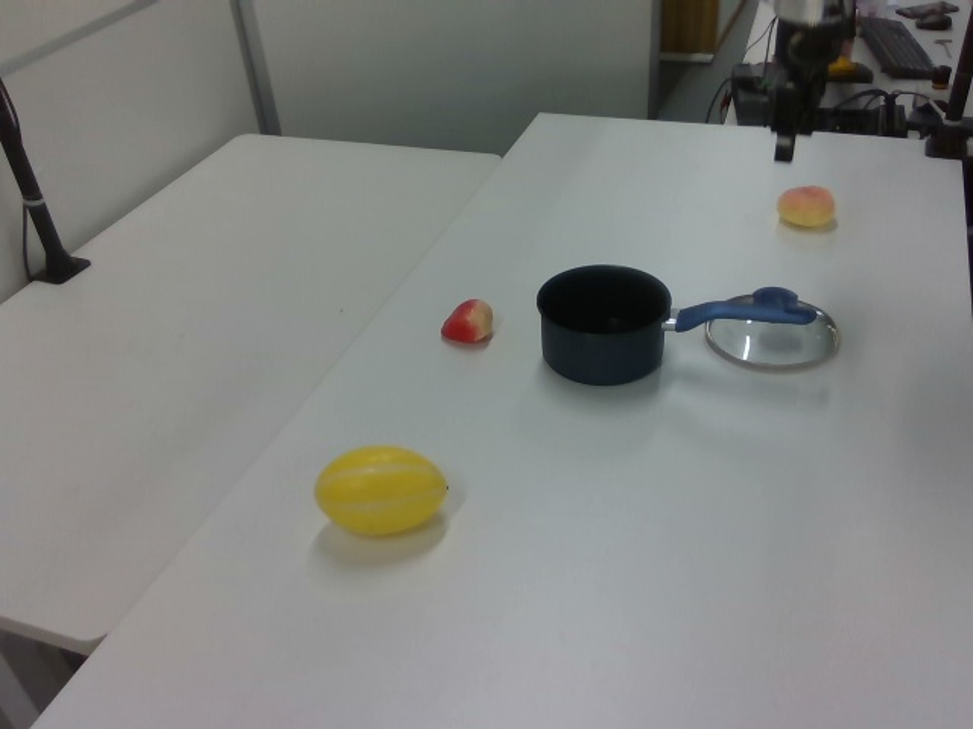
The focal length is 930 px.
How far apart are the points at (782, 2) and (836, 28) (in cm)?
7.0
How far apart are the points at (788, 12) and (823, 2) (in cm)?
4.0
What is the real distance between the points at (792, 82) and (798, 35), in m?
0.054
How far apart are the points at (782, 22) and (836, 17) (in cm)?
7.0
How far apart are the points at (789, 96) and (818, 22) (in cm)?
8.6
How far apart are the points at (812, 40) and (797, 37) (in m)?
0.018
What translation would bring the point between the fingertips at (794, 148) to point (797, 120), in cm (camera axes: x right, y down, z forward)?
-1.9, -1.7, -7.0
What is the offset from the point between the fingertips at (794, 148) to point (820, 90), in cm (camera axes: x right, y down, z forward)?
2.1, -6.4, -3.4
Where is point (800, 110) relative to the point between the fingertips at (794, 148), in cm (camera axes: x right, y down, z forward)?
-1.6, -2.9, -7.0
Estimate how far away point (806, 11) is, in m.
1.045
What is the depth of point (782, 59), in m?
1.101
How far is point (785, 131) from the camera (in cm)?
110.3
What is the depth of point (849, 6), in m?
1.050
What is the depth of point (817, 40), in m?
1.066
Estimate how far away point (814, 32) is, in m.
1.061
